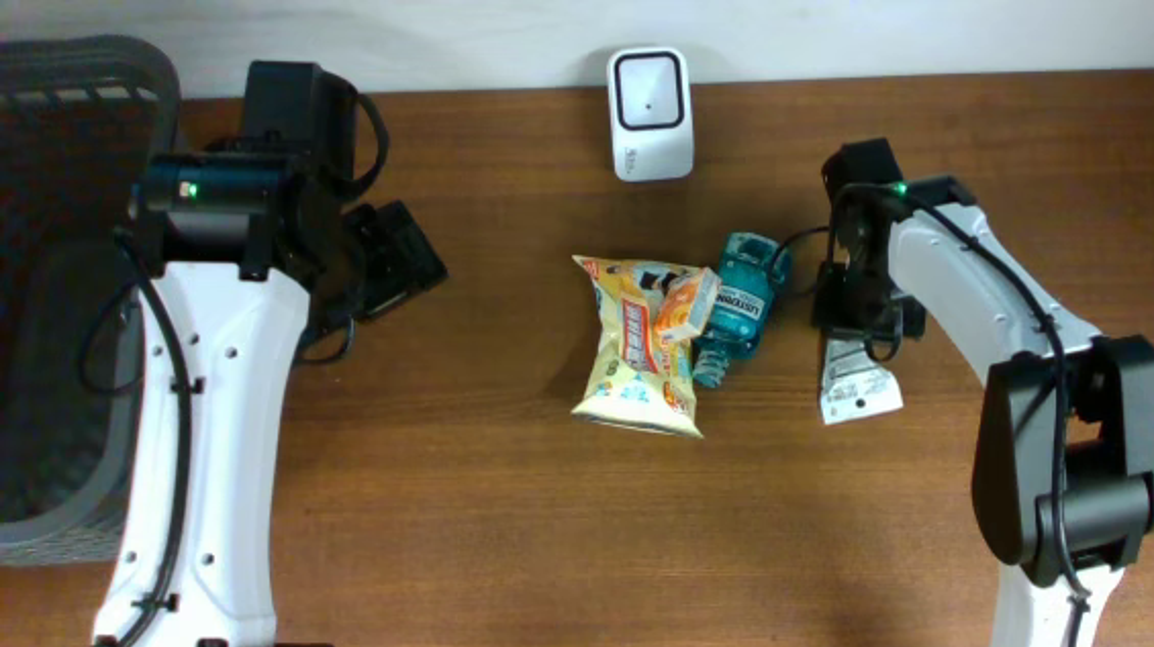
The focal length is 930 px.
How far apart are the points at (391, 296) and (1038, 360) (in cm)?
40.8
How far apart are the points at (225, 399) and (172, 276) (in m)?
0.07
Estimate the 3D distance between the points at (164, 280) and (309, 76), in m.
0.15
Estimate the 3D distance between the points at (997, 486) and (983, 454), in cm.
2.2
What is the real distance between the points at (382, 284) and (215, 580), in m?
0.27
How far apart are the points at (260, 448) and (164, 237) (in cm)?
10.8
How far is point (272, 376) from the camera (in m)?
0.45
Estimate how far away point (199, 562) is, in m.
0.41
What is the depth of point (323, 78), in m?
0.53
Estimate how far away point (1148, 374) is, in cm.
51.3
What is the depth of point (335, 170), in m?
0.54
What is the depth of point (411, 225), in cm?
65.5
